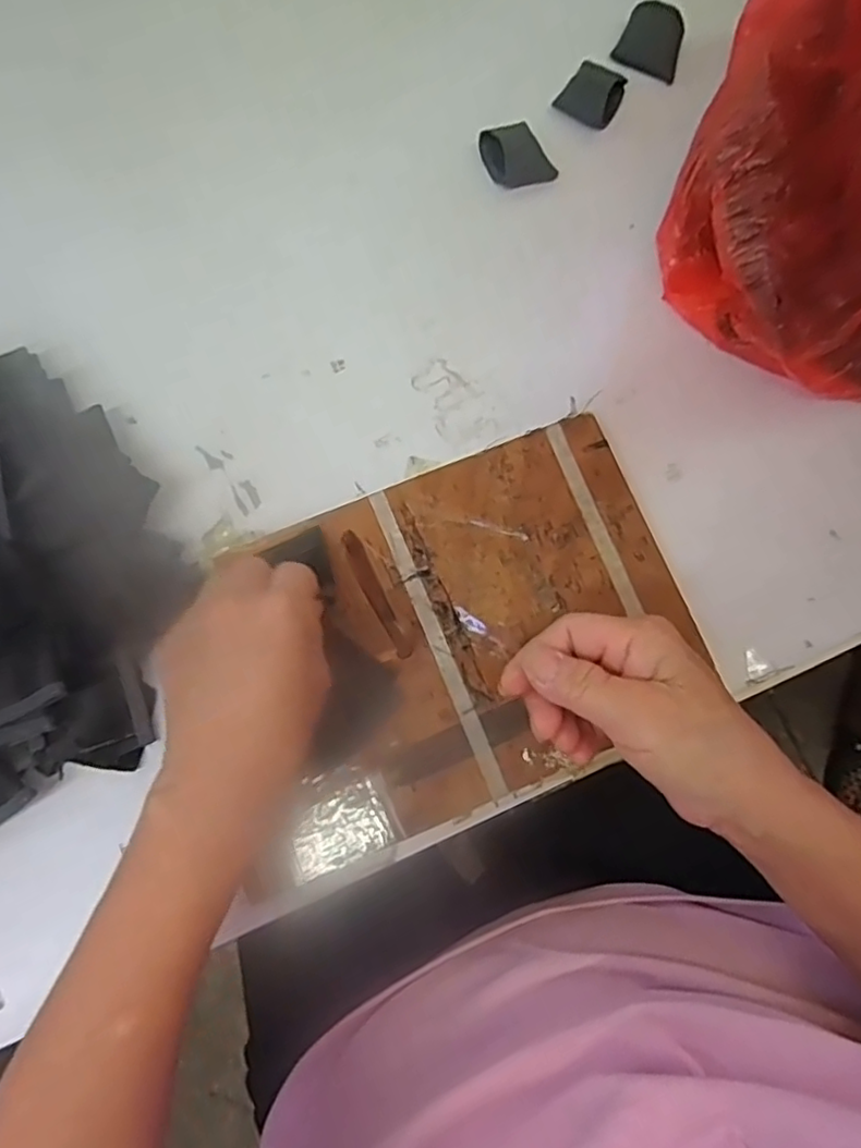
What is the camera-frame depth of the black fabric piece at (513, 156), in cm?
42.3
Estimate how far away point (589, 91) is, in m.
0.427
